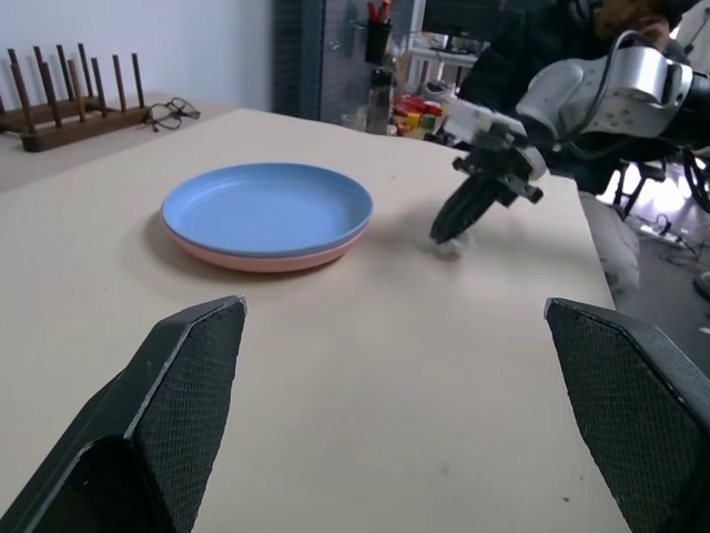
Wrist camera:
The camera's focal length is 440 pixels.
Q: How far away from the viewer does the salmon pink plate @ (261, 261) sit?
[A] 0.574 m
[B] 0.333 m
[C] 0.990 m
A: B
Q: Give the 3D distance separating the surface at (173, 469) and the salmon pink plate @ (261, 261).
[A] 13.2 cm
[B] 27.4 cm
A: B
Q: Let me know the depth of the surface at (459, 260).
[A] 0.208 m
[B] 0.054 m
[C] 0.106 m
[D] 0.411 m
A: D
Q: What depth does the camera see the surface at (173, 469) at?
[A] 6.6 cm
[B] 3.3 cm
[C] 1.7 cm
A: A
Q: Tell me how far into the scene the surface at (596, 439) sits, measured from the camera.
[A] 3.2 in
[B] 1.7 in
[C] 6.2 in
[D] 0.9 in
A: A
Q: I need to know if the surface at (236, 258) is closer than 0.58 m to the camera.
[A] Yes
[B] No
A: A
